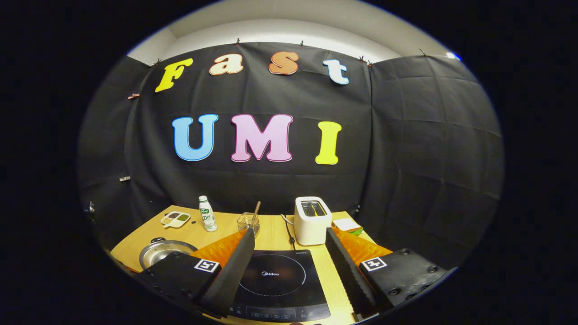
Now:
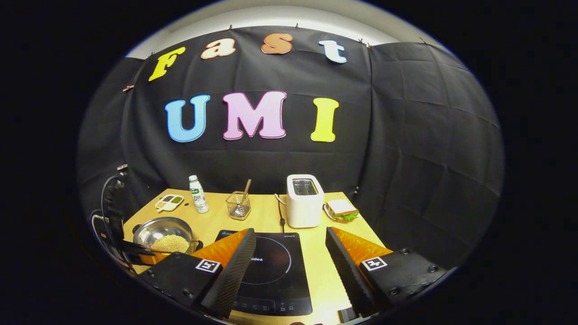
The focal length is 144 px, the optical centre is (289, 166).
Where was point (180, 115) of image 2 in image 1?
[188, 133]
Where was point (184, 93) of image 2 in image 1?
[191, 110]
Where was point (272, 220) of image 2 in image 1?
[282, 238]
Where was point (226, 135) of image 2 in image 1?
[233, 157]
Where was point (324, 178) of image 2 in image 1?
[329, 199]
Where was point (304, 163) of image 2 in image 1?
[309, 185]
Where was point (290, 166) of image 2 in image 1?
[296, 188]
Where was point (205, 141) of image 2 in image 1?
[213, 161]
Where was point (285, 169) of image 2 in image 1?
[292, 191]
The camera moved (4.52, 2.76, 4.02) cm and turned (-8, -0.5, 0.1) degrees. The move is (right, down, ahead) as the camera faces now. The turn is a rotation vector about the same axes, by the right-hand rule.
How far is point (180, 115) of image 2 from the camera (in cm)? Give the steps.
In image 1: (188, 133)
Lens distortion: too large to triangulate
Estimated depth ≈ 67.1 cm
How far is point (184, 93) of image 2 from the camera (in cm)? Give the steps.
In image 1: (191, 110)
Lens distortion: too large to triangulate
Estimated depth ≈ 62.4 cm
